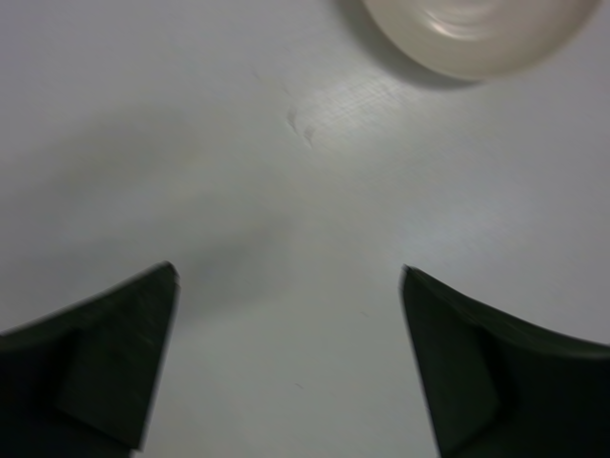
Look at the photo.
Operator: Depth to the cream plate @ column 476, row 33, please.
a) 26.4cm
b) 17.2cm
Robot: a
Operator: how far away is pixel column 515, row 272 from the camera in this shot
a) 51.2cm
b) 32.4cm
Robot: b
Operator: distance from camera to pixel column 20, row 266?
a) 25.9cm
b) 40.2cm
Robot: a
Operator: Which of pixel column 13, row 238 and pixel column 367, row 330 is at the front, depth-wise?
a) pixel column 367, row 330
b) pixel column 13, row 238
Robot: b
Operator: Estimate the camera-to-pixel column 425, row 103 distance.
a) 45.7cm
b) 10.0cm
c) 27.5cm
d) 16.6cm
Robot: c
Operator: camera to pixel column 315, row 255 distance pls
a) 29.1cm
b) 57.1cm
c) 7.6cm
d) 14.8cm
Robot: a
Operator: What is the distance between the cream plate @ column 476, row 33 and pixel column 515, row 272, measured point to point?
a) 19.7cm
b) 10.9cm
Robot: a
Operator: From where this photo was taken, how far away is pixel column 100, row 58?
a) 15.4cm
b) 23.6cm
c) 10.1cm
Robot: b
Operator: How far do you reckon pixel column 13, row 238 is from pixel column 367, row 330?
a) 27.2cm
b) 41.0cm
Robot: a
